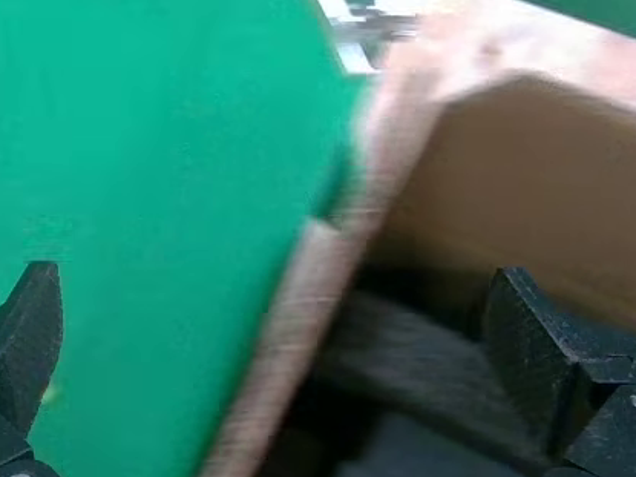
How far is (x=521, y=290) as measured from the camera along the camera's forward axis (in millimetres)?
142

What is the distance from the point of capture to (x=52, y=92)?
380 mm

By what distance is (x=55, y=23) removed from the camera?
1.281ft

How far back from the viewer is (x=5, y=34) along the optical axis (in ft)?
1.271

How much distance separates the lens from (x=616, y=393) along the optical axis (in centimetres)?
10.8
